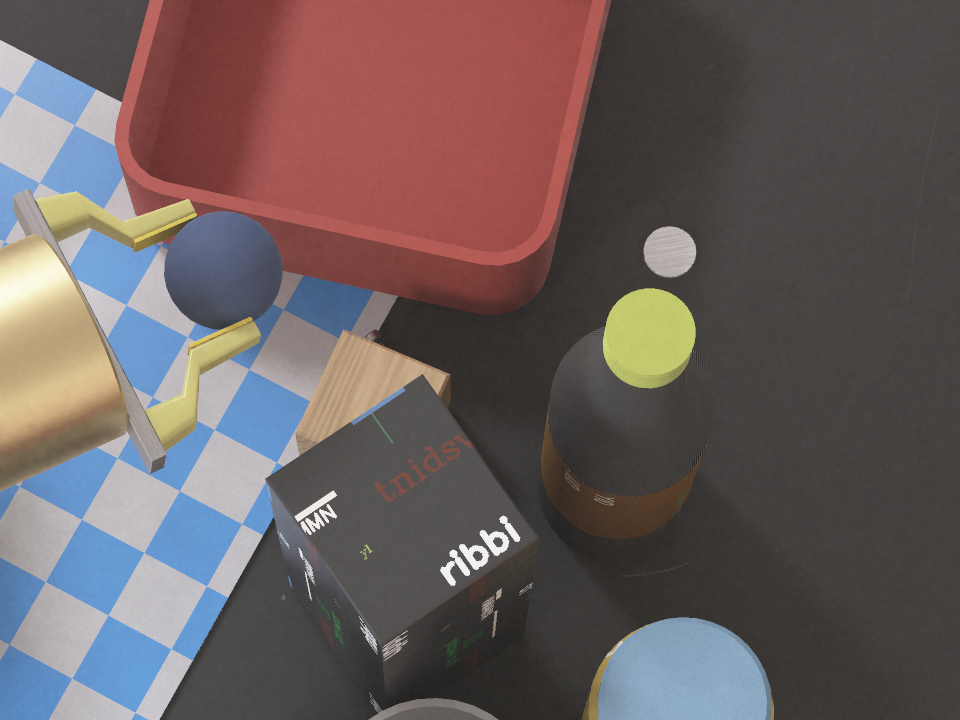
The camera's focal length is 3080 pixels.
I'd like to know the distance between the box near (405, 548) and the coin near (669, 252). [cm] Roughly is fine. 27
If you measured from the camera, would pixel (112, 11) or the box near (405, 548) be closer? box near (405, 548)
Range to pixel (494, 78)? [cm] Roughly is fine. 128
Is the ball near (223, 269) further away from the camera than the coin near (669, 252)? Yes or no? No.
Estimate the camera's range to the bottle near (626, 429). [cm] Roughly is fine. 108
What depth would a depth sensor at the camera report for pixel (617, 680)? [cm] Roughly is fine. 110
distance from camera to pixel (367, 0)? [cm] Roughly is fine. 129
